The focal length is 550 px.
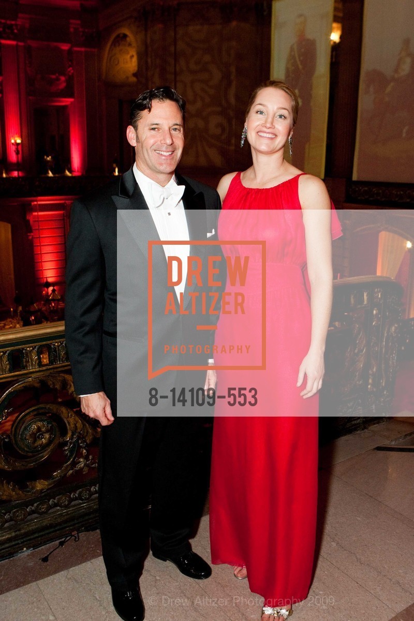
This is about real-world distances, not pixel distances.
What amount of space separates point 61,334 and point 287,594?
1.62 metres

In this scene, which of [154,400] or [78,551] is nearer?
[154,400]

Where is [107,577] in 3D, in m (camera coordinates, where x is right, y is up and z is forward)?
(-0.46, -1.23, 2.54)

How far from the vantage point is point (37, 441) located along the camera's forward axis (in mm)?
2861

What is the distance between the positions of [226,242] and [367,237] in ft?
32.0

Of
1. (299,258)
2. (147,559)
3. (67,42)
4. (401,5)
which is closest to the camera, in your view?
(299,258)

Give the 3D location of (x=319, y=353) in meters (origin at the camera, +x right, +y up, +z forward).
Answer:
(0.46, -0.18, 2.27)

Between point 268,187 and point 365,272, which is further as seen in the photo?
point 365,272

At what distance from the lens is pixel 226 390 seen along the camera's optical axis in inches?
99.5

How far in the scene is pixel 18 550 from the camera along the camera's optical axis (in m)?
2.82

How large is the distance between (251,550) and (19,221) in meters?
17.3

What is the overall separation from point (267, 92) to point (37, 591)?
2430 millimetres

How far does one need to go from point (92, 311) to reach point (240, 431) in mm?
875

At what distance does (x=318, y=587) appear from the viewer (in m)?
2.62

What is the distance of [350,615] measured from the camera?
2451 mm

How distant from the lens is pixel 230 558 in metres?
2.73

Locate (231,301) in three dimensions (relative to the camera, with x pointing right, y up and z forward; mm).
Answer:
(107, 40, 2439)

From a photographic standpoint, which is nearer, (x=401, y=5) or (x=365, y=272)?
(x=401, y=5)

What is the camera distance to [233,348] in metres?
2.46

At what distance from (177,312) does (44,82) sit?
19169 mm

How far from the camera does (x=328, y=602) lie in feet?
8.32

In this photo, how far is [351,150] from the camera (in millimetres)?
10852

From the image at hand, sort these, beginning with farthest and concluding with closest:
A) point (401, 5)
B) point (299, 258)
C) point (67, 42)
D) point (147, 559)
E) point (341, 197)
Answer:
1. point (67, 42)
2. point (341, 197)
3. point (401, 5)
4. point (147, 559)
5. point (299, 258)
